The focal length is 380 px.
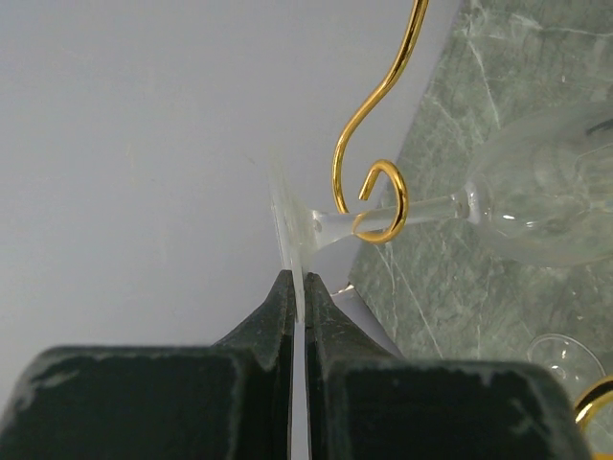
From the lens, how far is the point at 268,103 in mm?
351

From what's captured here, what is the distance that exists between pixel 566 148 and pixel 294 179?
31.8 cm

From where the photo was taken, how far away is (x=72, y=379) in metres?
0.032

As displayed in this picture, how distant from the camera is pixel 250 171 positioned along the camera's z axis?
397 millimetres

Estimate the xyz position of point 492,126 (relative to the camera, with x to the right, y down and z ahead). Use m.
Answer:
(0.187, -0.106, 0.372)

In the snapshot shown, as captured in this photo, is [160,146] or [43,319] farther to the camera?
[43,319]

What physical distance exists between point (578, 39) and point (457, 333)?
33.2 cm

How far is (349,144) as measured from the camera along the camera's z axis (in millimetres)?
440

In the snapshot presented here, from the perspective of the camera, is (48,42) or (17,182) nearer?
(48,42)

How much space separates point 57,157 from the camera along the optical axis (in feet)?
0.954

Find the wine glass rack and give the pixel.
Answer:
(378, 205)

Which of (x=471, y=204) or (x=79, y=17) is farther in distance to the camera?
(x=79, y=17)

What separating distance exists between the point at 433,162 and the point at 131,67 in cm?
33.2

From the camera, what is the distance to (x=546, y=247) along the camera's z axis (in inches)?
5.84

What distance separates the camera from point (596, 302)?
32.3 centimetres

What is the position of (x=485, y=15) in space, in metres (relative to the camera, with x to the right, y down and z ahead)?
(0.172, -0.207, 0.354)

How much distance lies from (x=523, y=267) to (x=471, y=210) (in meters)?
0.270

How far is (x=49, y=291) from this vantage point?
37.4 cm
